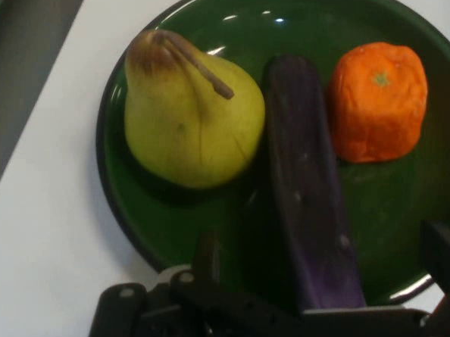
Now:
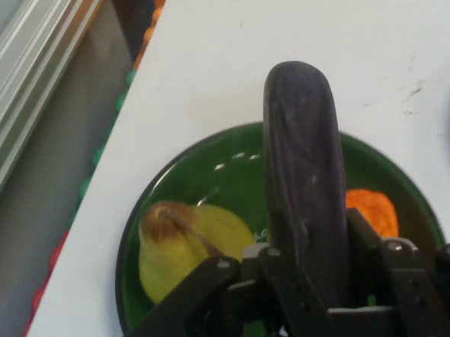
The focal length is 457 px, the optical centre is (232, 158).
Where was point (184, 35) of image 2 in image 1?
out of view
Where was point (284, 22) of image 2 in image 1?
out of view
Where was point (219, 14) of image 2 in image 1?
out of view
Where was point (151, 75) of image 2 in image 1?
out of view
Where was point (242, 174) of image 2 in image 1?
[242, 36]
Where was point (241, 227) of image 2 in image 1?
[247, 77]
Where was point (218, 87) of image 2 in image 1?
out of view
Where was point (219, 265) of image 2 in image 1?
on the gripper
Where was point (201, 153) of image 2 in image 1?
[196, 5]
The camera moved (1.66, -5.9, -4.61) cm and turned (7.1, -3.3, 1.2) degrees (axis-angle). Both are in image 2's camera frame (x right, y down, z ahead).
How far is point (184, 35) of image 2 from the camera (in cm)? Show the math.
In image 1: out of view, so can't triangulate
Depth by eye ≈ 47.6 cm
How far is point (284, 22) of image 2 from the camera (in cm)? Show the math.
In image 1: out of view, so can't triangulate
Depth by eye ≈ 47.8 cm
